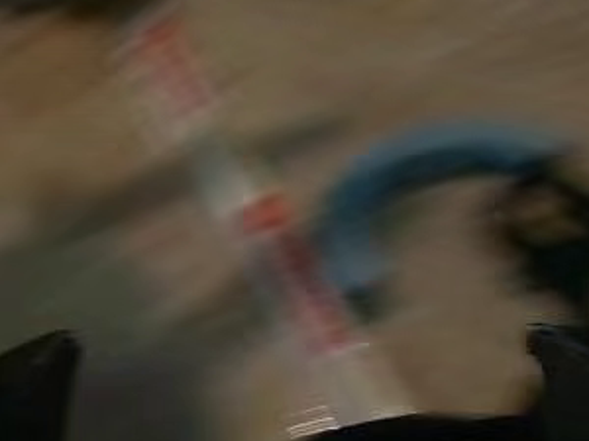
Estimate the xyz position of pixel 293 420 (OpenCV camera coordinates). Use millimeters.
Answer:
(0, 39, 155)

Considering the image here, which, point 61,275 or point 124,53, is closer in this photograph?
point 61,275

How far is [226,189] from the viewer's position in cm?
21.7

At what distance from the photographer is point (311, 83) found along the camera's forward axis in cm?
25.4

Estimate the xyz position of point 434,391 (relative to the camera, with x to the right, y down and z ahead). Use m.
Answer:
(0.028, 0.034, 0.160)

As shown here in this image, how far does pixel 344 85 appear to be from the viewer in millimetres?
252

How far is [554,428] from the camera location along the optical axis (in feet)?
0.338

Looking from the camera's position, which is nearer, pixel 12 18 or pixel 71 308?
pixel 71 308

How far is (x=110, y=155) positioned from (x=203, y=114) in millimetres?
32

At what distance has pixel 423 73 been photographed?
25.4 cm

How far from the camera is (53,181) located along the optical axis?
0.228 meters

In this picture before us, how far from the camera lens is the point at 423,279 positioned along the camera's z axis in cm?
18.4

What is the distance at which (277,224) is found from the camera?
204 mm

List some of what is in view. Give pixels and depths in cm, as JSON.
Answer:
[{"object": "tube", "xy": [293, 289], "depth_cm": 18.5}]

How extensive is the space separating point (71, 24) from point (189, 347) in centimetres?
17.0

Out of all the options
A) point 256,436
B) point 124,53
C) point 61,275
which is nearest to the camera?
point 256,436

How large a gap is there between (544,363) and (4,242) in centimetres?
15.1

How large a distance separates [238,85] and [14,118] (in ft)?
0.244
